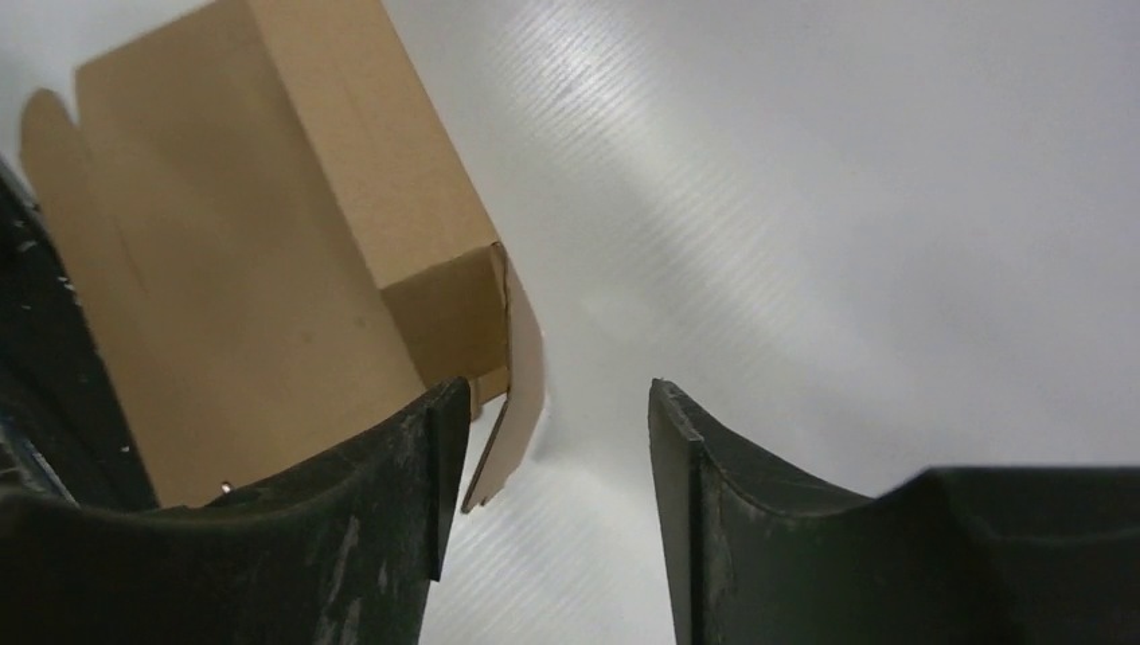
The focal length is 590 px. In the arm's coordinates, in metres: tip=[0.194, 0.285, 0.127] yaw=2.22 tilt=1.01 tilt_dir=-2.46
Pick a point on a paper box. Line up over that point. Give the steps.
Paper box: at (256, 268)
Going straight down, the gripper lands at: (582, 395)
Offset right in the image: about -0.157 m
Offset up in the image: about 0.060 m
Image right, in the arm's axes = (cos(yaw), sin(yaw)) = (cos(2.22), sin(2.22)) = (-0.605, 0.797)
Image up, in the arm's axes = (-sin(yaw), cos(yaw)) = (-0.797, -0.605)
Move = offset right * image right + offset up * image up = -0.157 * (-0.605, 0.797) + 0.060 * (-0.797, -0.605) = (0.047, -0.161) m
New position = tip + move = (0.194, 0.285) + (0.047, -0.161) = (0.241, 0.124) m
Length of the move = sqrt(0.047^2 + (-0.161)^2) = 0.168 m
Lined up before moving (within 0.02 m)? 0.168 >= 0.02, so no
